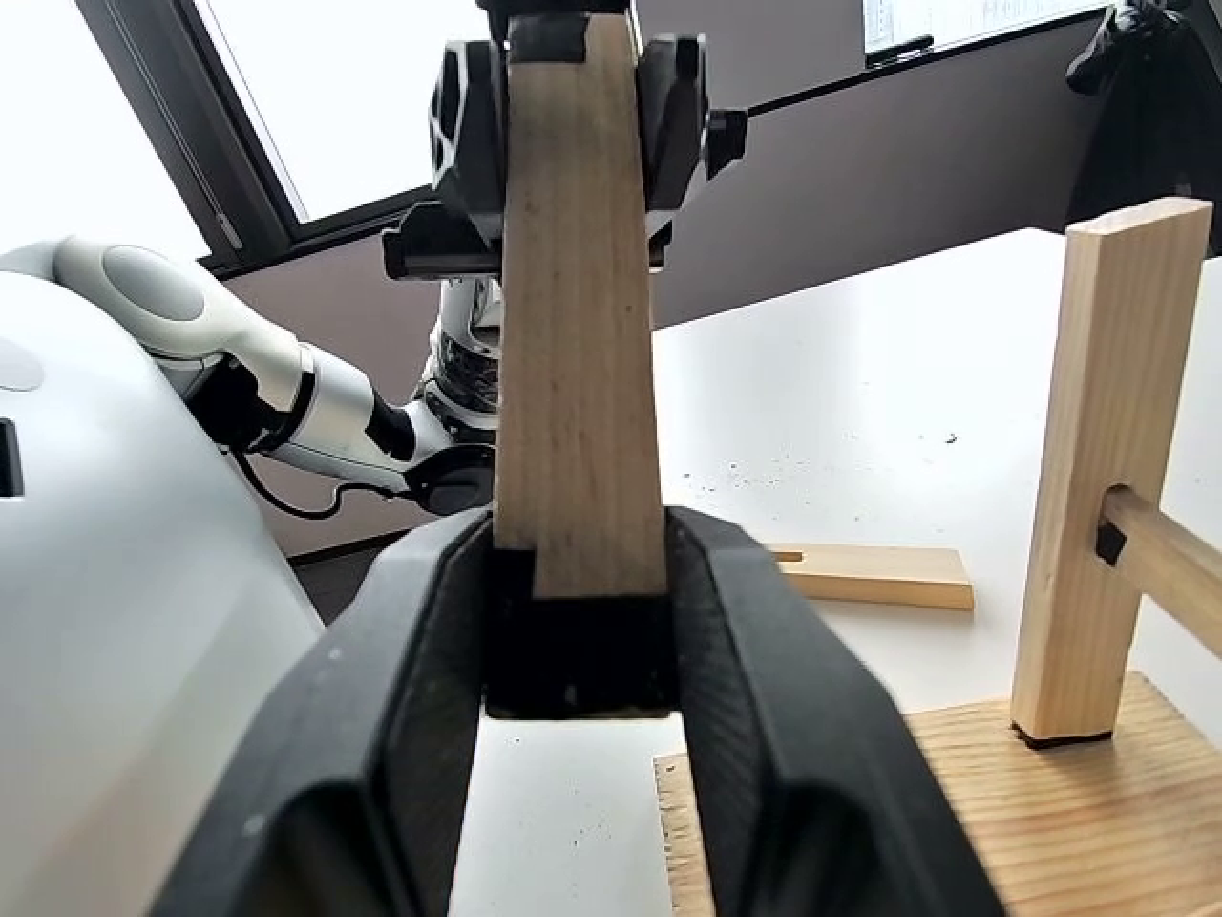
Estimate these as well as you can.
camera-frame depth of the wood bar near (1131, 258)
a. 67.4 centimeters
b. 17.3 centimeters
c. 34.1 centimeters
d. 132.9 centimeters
b. 17.3 centimeters
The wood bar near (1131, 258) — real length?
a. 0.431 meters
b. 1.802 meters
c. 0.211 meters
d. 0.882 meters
c. 0.211 meters
